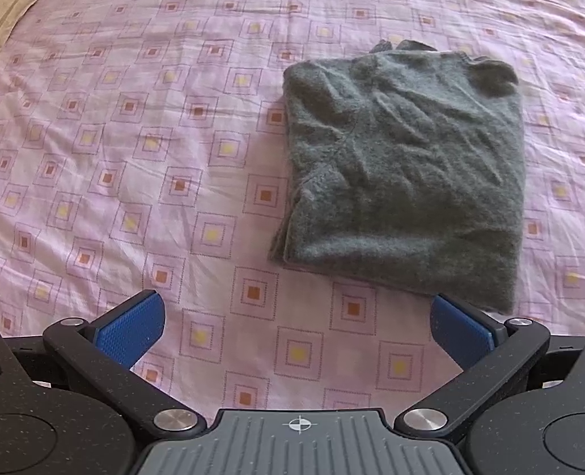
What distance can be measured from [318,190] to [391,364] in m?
0.15

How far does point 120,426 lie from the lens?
59 millimetres

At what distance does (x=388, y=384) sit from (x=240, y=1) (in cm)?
47.2

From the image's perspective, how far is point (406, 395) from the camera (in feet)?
1.02

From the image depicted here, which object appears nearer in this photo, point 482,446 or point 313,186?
point 482,446

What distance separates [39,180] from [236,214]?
0.23m

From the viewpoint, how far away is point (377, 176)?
32.9 centimetres

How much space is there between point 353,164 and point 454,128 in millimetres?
97

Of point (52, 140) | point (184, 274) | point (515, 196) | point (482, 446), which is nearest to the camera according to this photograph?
point (482, 446)

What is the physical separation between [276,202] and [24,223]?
0.27 m

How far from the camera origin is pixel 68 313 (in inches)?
13.69

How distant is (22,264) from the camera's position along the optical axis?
366mm

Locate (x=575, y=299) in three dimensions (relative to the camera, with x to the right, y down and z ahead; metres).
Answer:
(0.257, 0.062, 0.322)

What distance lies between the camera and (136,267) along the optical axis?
0.36m

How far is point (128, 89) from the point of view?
43.5 cm

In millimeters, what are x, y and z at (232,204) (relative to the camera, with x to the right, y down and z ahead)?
(-53, -29, 373)

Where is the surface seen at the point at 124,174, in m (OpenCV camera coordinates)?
(-0.167, -0.060, 0.394)

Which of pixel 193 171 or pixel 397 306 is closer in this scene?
pixel 397 306

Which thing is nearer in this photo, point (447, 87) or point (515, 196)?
point (515, 196)

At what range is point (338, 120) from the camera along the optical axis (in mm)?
350

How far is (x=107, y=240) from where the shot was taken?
0.37 meters

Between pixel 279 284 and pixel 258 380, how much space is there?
80mm

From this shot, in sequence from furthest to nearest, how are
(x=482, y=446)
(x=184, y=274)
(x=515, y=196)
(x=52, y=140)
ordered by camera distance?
(x=52, y=140)
(x=184, y=274)
(x=515, y=196)
(x=482, y=446)
